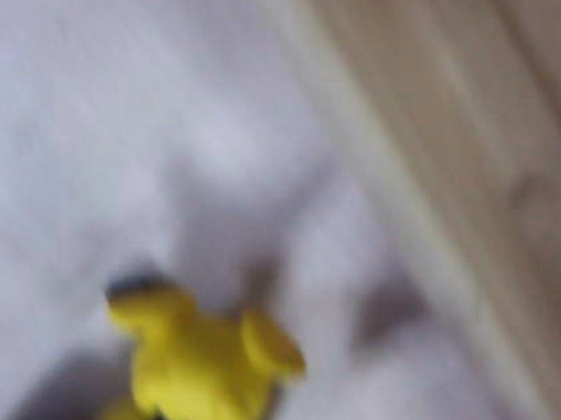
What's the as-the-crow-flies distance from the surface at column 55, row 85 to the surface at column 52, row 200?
23 mm
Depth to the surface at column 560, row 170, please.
109 mm
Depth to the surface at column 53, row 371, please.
125 mm
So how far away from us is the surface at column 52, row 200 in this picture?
117 mm
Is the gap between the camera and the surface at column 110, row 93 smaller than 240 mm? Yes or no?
yes
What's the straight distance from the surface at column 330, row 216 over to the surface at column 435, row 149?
22 mm
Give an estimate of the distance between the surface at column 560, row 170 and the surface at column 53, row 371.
106 mm
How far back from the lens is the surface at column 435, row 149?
109 mm
